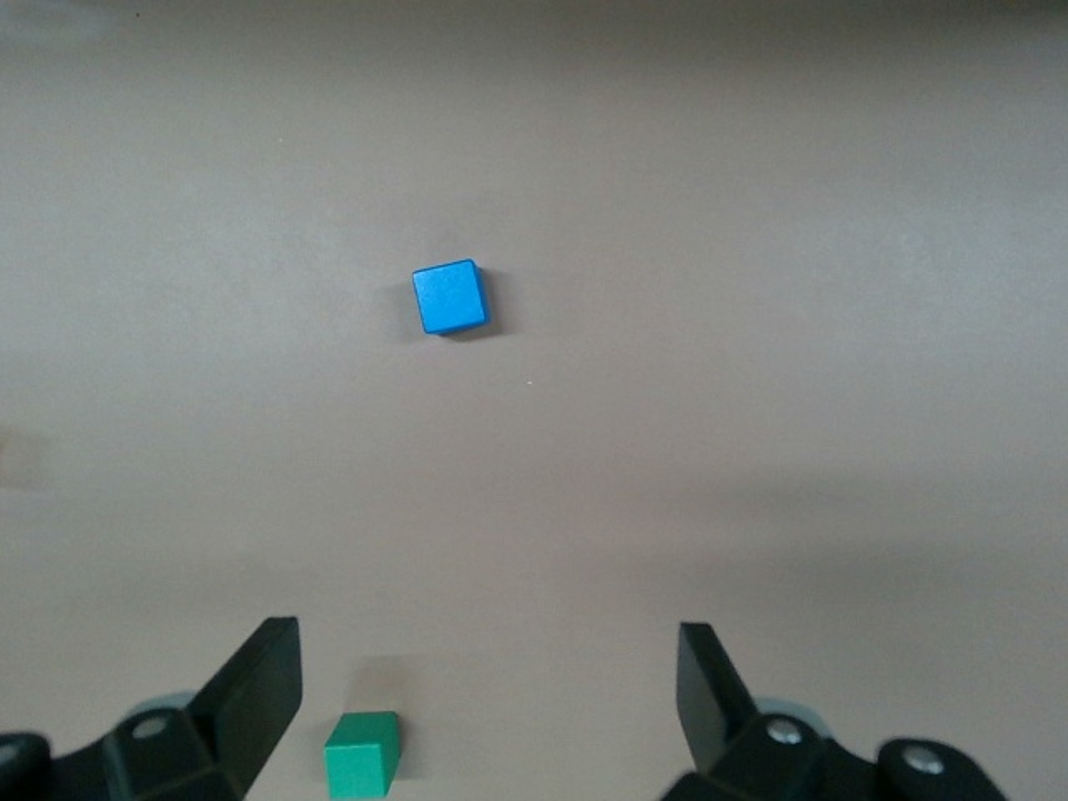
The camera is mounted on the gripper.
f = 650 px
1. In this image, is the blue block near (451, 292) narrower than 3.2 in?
Yes.
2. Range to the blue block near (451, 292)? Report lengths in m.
Roughly 0.497 m.
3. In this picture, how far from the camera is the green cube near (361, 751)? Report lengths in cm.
Roughly 55.2 cm.
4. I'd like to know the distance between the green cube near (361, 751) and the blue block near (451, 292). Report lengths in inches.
Roughly 15.7 in.
